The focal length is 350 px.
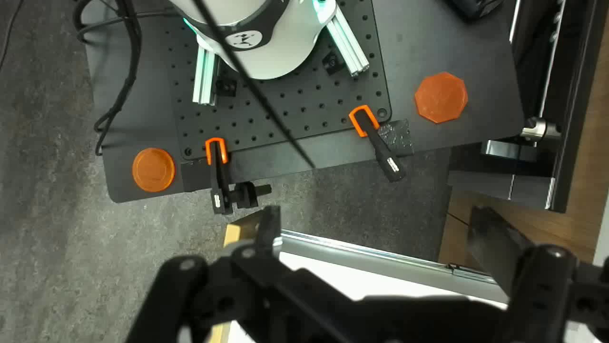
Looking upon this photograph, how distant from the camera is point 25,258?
1494 mm

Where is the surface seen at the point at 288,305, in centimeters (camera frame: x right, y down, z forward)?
(-0.4, 3.4, 8.8)

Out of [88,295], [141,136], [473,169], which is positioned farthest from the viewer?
[88,295]

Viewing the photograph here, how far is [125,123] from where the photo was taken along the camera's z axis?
0.534m

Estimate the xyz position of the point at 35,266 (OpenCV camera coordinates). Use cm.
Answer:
(-115.0, 40.2, 148.7)

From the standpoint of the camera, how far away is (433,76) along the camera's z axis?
1.490ft

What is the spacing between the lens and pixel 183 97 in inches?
19.94

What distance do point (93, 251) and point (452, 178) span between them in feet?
4.580

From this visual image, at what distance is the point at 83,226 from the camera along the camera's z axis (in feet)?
4.723

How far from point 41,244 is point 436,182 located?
161.1 centimetres

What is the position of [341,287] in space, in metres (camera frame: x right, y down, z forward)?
(0.046, 0.147, 0.444)

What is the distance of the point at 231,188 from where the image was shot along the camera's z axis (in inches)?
21.01

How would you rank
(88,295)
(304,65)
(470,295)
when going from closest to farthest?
1. (470,295)
2. (304,65)
3. (88,295)

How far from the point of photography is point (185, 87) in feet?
1.660

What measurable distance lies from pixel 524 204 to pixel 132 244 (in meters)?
1.363

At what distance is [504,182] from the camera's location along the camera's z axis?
0.626 metres

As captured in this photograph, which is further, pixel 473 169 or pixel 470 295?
pixel 473 169

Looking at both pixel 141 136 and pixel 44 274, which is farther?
pixel 44 274

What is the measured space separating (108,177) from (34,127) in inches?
49.46

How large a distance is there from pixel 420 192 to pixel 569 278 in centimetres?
115.0

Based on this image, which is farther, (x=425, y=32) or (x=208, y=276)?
(x=425, y=32)

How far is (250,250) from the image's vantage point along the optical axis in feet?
0.382
